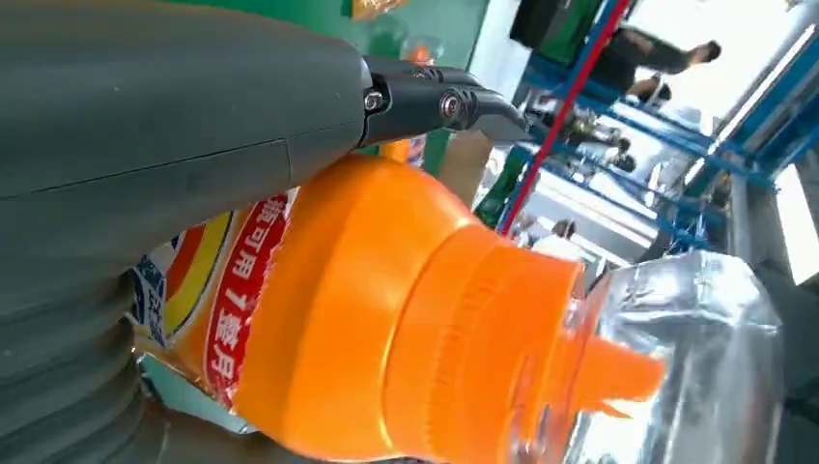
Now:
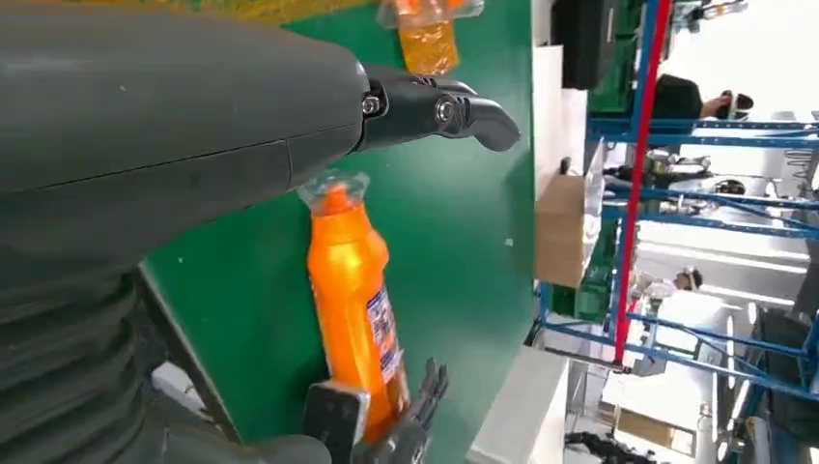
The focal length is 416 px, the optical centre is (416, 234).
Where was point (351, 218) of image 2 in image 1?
hidden
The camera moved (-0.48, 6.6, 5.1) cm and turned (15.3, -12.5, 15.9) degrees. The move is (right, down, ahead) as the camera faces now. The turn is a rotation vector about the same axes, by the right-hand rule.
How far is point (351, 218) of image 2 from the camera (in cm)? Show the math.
In image 1: hidden, so can't triangulate
Depth ≈ 36.2 cm
